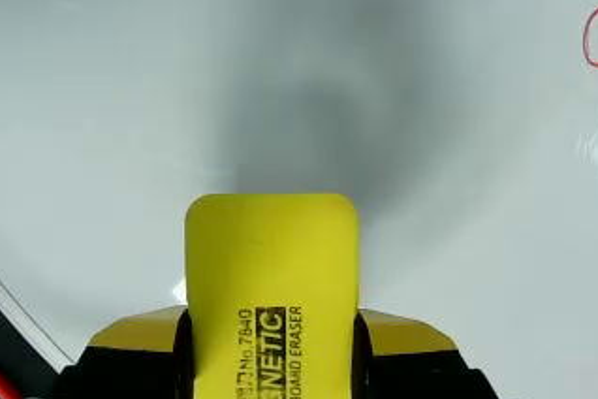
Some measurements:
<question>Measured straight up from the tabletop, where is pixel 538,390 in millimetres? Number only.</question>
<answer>0</answer>
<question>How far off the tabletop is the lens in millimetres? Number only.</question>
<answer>170</answer>
